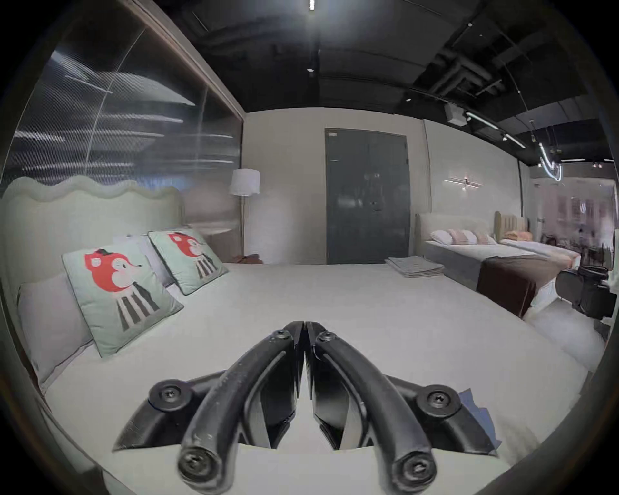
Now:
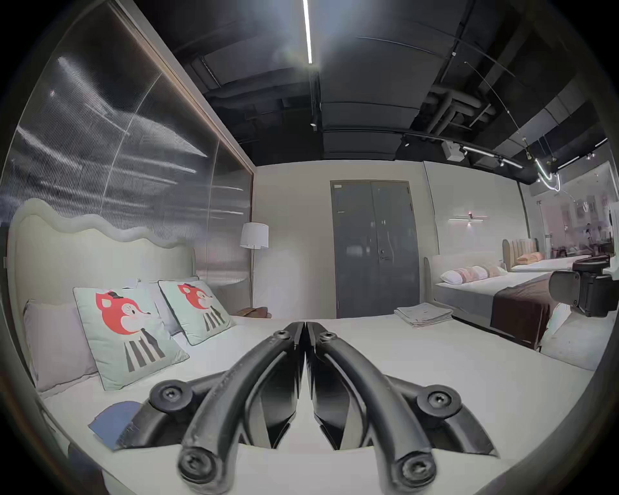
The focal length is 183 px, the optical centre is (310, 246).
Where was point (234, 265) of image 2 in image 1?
[224, 212]
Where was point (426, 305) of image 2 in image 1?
[416, 258]
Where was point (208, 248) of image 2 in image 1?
[198, 197]
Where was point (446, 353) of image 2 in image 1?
[437, 304]
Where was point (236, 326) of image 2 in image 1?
[229, 273]
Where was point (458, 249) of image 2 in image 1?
[450, 211]
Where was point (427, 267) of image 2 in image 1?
[418, 223]
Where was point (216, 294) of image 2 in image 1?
[207, 241]
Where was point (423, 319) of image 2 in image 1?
[414, 270]
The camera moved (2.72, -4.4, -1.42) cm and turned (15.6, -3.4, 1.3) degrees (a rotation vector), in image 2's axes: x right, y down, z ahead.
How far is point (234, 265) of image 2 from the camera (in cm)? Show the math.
Match in image 1: (224, 212)
Lens distortion: too large to triangulate
Depth ≈ 237.8 cm
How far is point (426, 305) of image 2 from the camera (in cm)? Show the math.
Match in image 1: (416, 258)
Lens distortion: too large to triangulate
Depth ≈ 113.3 cm
